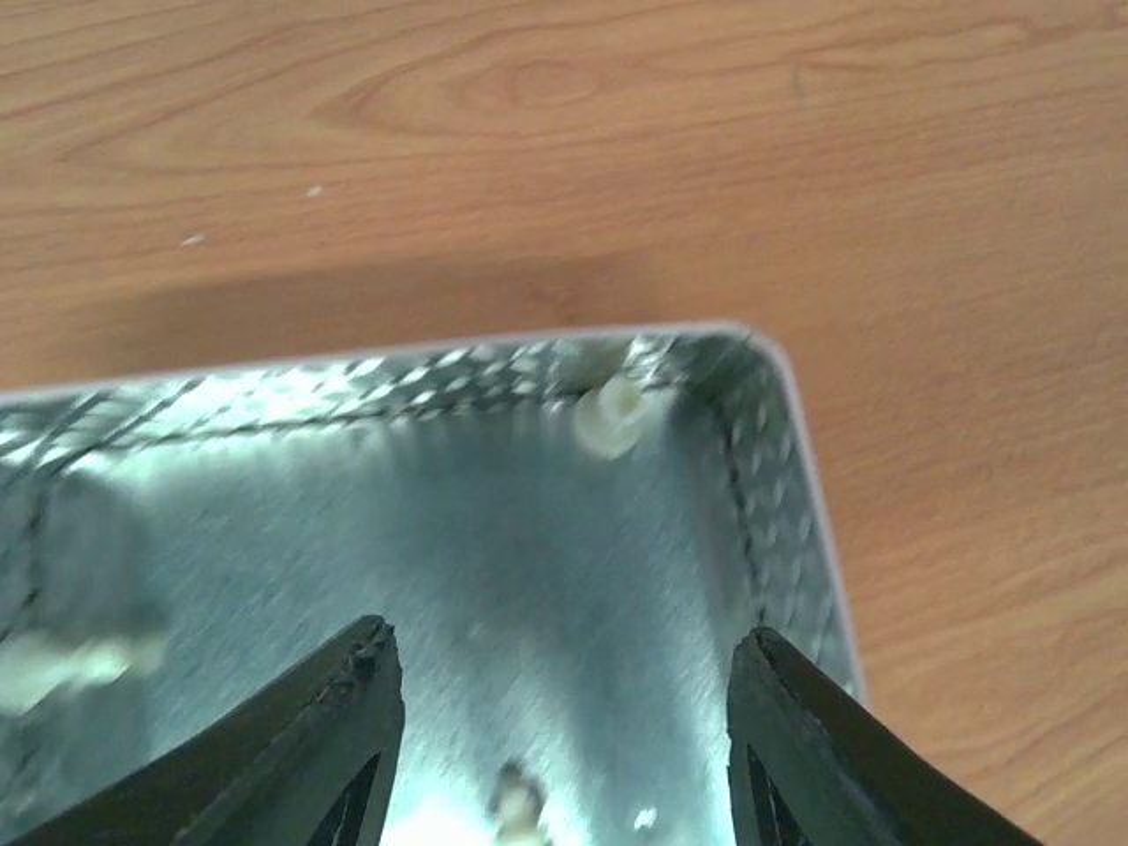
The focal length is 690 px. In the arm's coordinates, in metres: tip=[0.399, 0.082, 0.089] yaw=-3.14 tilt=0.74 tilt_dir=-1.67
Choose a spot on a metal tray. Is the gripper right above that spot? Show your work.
Metal tray: at (570, 594)
Spot straight below the gripper: (548, 631)
Gap right in the picture: about 0.006 m
Gap up in the picture: about 0.008 m
Picture right, in the arm's axes = (cos(yaw), sin(yaw)) = (cos(-3.14), sin(-3.14)) = (-1.000, -0.002)
Picture up, in the arm's axes = (-sin(yaw), cos(yaw)) = (0.002, -1.000)
Move = gap right * picture right + gap up * picture up = 0.006 * (-1.000, -0.002) + 0.008 * (0.002, -1.000) = (-0.006, -0.008) m
New position = tip + move = (0.399, 0.082) + (-0.006, -0.008) = (0.393, 0.074) m
Distance to move = sqrt((-0.006)^2 + (-0.008)^2) = 0.010 m
Lined up (within 0.02 m)? 0.010 < 0.02, so yes
